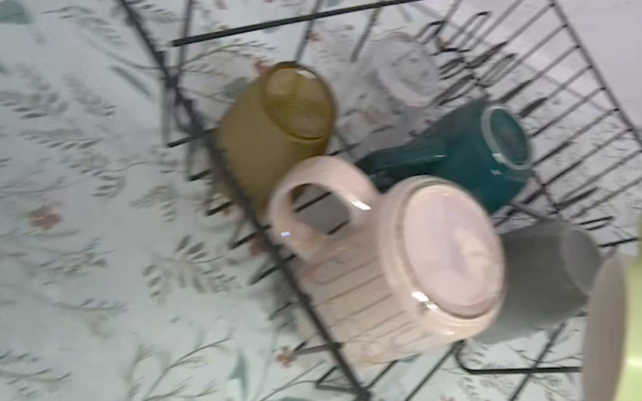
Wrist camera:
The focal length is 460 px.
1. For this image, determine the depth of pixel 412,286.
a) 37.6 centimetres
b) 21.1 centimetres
b) 21.1 centimetres
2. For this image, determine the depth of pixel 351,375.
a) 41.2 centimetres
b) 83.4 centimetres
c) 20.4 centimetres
c) 20.4 centimetres
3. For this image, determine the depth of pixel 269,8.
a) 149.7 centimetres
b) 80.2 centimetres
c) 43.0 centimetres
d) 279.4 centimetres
c) 43.0 centimetres
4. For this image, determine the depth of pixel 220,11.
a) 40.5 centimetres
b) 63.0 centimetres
a) 40.5 centimetres
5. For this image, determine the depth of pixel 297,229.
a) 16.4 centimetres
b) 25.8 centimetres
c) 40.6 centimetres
b) 25.8 centimetres
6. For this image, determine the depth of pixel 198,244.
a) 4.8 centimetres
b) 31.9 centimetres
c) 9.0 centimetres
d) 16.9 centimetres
b) 31.9 centimetres
